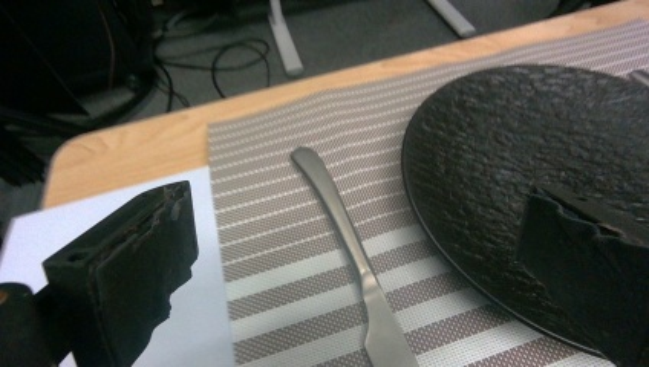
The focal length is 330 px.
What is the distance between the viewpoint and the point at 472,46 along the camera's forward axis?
0.343 meters

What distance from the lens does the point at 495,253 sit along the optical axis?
0.585 feet

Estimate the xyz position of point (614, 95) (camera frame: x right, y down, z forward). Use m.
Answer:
(0.207, -0.063, 0.236)

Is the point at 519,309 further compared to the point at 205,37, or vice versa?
the point at 205,37

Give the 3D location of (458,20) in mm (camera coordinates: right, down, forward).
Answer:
(575, -704, 1421)

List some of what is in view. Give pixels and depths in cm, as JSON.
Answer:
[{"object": "butter knife", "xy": [349, 243], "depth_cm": 20.1}, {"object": "striped placemat", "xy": [283, 230], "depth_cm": 21.1}]

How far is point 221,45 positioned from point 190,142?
4.548ft

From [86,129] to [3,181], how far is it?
1.008ft

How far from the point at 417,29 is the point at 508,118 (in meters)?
1.406

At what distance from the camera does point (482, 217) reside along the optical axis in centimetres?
19.4

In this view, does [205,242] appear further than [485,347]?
Yes

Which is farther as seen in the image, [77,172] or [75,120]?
[75,120]

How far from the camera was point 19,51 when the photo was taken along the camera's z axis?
0.856 metres

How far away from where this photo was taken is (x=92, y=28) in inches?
41.52

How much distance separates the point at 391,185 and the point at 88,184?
0.793 ft

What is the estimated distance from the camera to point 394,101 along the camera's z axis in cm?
27.9

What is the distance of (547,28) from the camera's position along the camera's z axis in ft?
1.166

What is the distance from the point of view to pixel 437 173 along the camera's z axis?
209 mm
